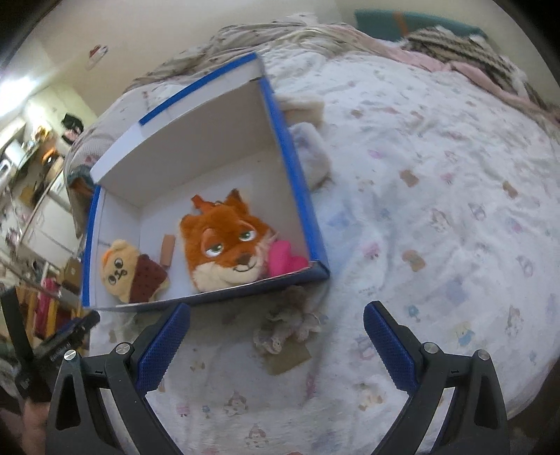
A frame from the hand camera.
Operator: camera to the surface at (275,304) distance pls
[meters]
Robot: I'd say 0.241 m.
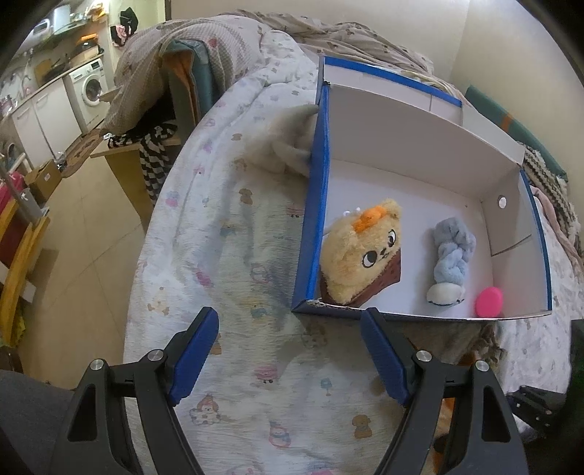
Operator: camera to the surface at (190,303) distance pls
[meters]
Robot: I'd say 0.208 m.
